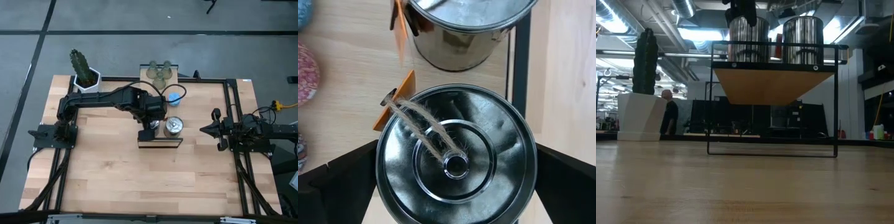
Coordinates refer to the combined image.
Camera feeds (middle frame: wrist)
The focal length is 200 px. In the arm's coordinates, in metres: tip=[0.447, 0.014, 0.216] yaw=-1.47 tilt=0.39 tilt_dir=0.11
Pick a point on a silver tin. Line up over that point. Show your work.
Silver tin: at (455, 152)
Going straight down, the gripper lands at: (452, 149)
Offset right in the picture ≈ -0.001 m
Offset up in the picture ≈ 0.002 m
Picture right, in the arm's axes = (cos(yaw), sin(yaw)) = (cos(-1.47), sin(-1.47)) = (0.101, -0.995)
Picture up, in the arm's axes = (-sin(yaw), cos(yaw)) = (0.995, 0.101)
Move = offset right × picture right + offset up × picture up = -0.001 × (0.101, -0.995) + 0.002 × (0.995, 0.101) = (0.002, 0.001) m
Goal = tip + move = (0.447, 0.014) + (0.002, 0.001) = (0.449, 0.015) m
Distance to move = √(0.002² + 0.001²) = 0.002 m
Lined up to begin with (within 0.02 m)? 0.002 < 0.02, so yes
